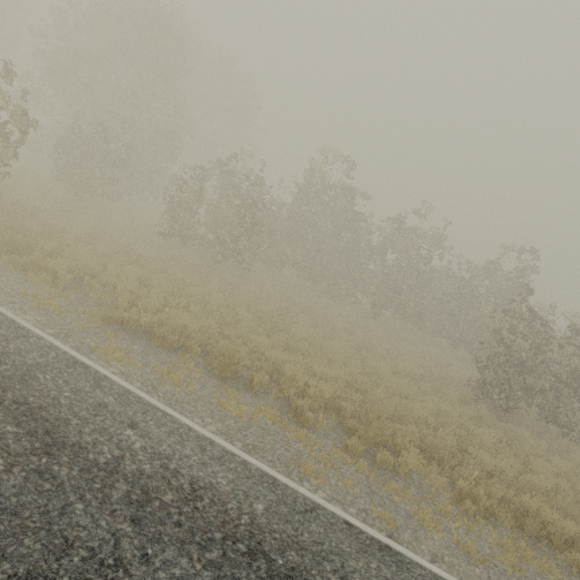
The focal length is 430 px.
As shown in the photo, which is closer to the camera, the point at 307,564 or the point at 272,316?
the point at 307,564

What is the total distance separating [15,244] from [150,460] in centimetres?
816

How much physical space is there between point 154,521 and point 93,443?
4.29 feet

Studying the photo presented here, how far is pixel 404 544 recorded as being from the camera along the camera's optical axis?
20.9 feet

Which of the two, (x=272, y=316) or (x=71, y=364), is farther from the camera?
(x=272, y=316)

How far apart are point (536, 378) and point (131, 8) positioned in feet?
90.0

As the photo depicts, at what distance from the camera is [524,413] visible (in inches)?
678

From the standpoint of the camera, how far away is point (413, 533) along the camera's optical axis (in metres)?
6.78

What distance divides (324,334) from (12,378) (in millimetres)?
11716

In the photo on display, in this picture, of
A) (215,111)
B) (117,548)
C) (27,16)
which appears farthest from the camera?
(27,16)

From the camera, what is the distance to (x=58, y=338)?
25.5 ft

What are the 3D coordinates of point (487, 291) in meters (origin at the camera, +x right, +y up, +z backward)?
(10.30, -0.02, -21.94)

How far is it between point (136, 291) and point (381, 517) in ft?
26.3

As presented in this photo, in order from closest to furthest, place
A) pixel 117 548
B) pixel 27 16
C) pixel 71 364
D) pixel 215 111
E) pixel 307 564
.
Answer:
pixel 117 548 < pixel 307 564 < pixel 71 364 < pixel 215 111 < pixel 27 16

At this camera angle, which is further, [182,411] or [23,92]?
[23,92]

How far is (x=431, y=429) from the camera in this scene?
35.4 ft

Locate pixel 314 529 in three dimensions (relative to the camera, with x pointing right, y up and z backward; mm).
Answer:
(322, -2956, -5592)

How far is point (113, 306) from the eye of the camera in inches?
406

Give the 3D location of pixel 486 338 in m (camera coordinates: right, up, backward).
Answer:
(10.49, -2.51, -22.67)

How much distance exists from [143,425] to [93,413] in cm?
66

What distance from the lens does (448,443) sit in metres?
9.82

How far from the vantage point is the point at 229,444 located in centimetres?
667

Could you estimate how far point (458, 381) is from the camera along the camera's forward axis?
58.0 ft
